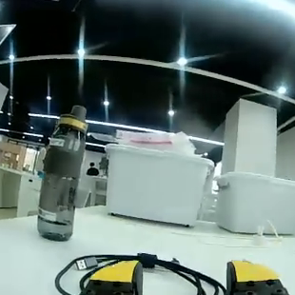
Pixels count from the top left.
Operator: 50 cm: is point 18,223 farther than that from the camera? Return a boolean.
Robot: False
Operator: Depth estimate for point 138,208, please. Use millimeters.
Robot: 757
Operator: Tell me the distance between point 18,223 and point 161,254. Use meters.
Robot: 0.306
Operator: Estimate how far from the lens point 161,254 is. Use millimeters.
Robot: 344
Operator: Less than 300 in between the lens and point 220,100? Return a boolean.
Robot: True
